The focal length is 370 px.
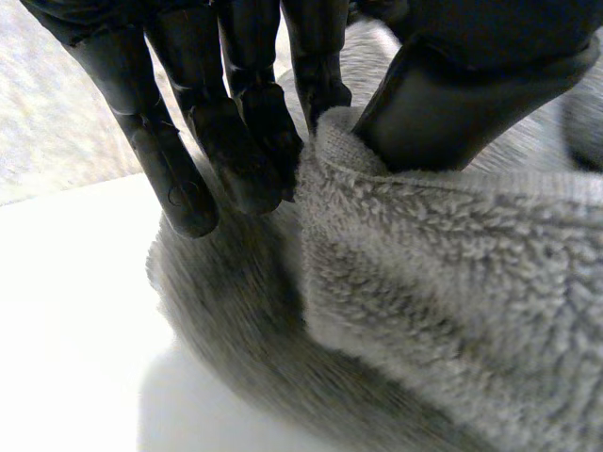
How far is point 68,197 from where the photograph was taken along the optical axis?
536 millimetres

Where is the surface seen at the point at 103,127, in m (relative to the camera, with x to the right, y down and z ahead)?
(-0.330, -0.168, 0.607)

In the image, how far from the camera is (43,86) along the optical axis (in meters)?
0.558

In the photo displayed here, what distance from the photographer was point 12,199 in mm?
577

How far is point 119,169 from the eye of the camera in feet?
2.081

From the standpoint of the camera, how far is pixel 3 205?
57.4 centimetres

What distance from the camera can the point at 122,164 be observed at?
0.636 m

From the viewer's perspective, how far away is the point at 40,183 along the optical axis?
1.925 ft

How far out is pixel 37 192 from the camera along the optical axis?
0.588 meters

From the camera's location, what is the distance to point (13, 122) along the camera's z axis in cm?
55.3

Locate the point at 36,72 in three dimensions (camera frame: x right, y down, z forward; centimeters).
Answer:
(-39.9, -23.6, 55.0)
